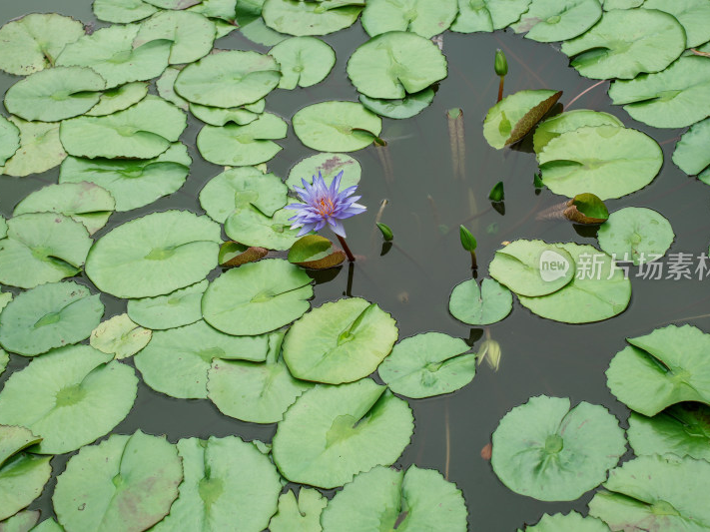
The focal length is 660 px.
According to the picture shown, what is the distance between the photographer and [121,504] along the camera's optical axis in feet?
8.23

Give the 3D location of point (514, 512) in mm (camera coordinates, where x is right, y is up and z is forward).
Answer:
(593, -915, 2457)

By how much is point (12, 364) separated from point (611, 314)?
2691mm

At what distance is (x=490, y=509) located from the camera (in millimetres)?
2476

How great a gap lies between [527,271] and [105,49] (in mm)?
3144

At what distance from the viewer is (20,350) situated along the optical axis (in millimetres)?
3021

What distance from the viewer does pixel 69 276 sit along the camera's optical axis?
3.33m

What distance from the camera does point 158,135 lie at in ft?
12.5

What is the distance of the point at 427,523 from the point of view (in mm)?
2367

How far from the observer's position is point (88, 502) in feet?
8.31

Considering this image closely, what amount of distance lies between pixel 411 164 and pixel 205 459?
190 cm

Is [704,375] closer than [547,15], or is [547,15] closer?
[704,375]

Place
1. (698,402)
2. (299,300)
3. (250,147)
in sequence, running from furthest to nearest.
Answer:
(250,147) > (299,300) > (698,402)

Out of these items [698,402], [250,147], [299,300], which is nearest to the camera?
[698,402]

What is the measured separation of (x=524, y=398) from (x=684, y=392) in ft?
1.99

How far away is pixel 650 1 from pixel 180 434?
378 centimetres

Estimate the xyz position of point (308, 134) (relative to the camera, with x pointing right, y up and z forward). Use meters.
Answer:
(-0.27, 0.75, 3.76)

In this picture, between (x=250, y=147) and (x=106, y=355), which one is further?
(x=250, y=147)

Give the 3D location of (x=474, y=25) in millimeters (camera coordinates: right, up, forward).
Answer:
(766, 1537, 4231)

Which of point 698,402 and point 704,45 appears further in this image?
point 704,45

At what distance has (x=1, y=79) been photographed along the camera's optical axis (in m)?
4.39

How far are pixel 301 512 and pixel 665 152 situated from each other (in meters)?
2.62

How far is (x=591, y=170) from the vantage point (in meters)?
3.38
